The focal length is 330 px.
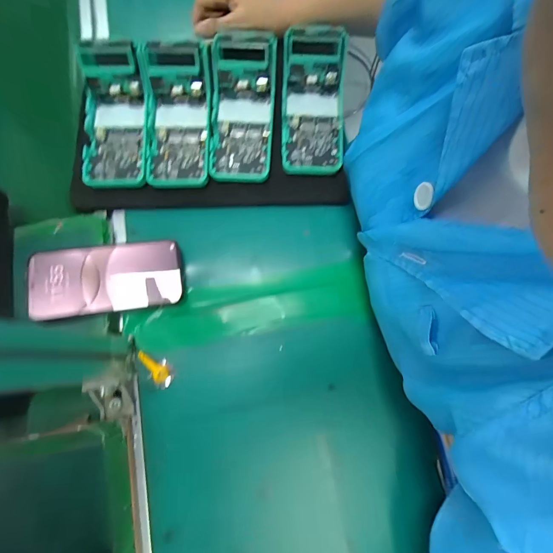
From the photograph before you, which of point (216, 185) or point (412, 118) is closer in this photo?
point (412, 118)

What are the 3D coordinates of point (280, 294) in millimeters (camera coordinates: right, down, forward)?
(5, 21, 397)

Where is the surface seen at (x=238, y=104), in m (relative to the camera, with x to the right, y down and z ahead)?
(-0.051, -0.228, 0.443)

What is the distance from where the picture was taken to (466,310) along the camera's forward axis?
0.201 m

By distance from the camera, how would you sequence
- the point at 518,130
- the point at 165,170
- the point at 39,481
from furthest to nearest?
the point at 165,170 → the point at 39,481 → the point at 518,130

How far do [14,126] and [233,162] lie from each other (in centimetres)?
144.5

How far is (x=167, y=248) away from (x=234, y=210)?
0.314 feet

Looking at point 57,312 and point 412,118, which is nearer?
point 412,118

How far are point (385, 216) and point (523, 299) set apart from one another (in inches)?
5.71

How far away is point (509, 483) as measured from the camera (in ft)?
0.577

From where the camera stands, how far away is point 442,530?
0.899ft

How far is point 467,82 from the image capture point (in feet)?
0.645

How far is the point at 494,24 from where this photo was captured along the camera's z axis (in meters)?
0.195

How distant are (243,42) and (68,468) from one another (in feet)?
1.648

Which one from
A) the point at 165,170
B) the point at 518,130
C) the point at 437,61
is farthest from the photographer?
the point at 165,170

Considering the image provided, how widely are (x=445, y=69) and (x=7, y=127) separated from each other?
1.733 meters

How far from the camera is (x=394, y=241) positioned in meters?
0.281

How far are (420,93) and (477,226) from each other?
0.126 meters

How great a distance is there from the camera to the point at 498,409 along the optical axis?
7.46 inches

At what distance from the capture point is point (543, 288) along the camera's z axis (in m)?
0.171

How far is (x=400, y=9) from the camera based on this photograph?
0.270 m

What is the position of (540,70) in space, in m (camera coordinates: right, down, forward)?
(0.071, -0.055, 0.090)
